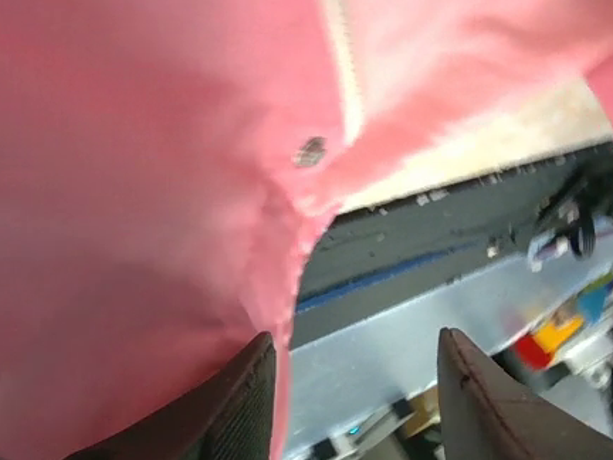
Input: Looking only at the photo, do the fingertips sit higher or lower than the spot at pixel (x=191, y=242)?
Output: Lower
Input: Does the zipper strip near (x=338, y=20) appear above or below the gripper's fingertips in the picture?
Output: Above
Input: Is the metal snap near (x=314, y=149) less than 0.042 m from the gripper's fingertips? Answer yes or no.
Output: No
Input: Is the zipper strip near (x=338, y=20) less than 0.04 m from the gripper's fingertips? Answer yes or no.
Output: No
